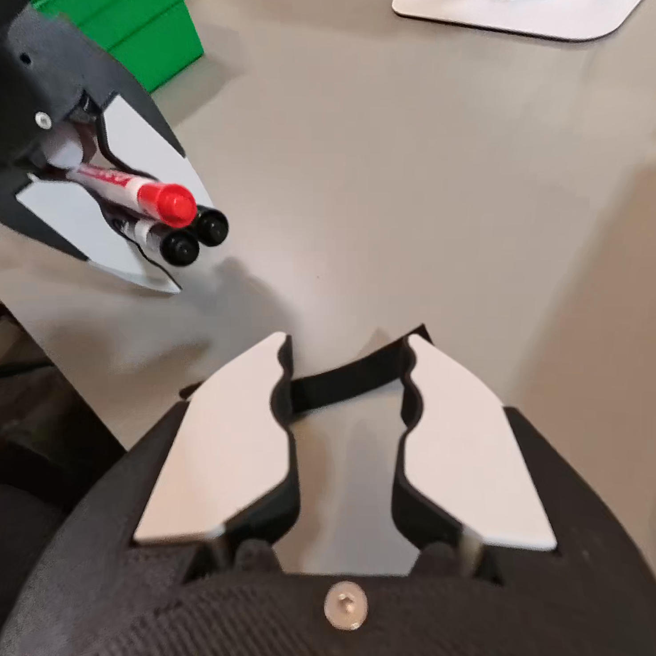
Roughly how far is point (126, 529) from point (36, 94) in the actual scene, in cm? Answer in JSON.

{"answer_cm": 21.1}

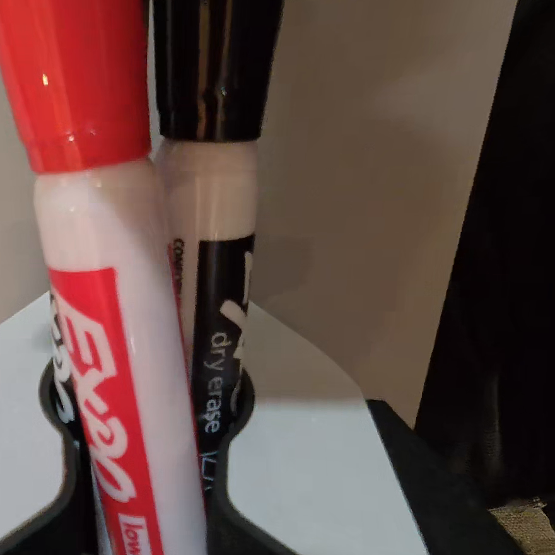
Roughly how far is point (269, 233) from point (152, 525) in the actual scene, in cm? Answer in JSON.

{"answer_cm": 10.2}

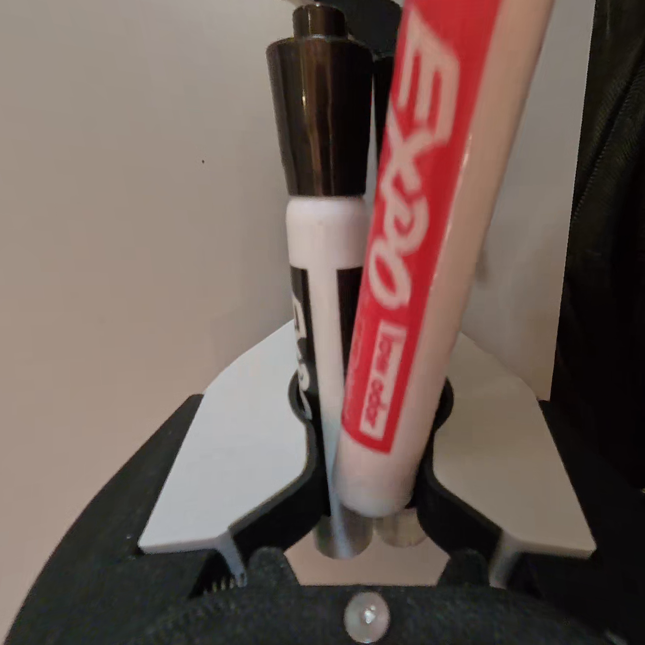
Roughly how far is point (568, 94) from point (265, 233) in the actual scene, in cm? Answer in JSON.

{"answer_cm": 15.3}

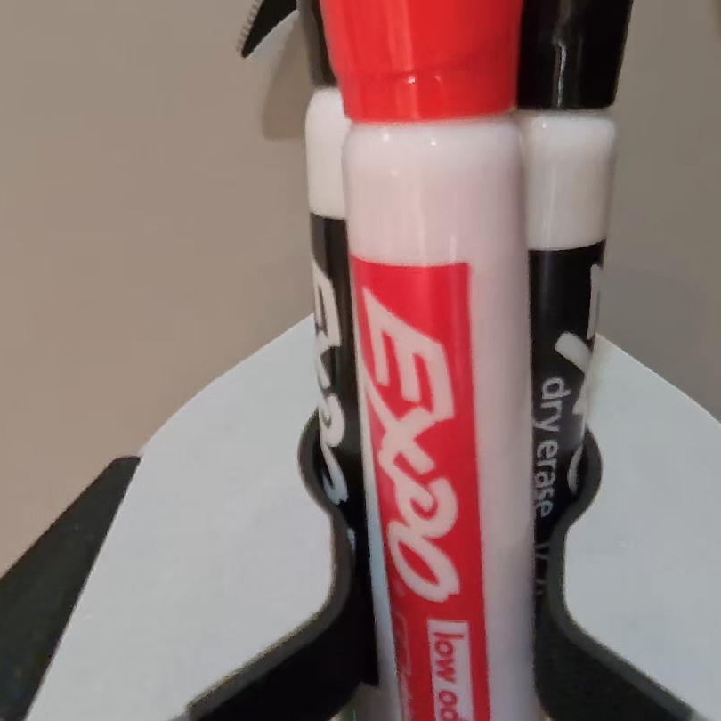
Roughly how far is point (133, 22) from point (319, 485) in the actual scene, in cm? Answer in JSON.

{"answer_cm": 11.6}

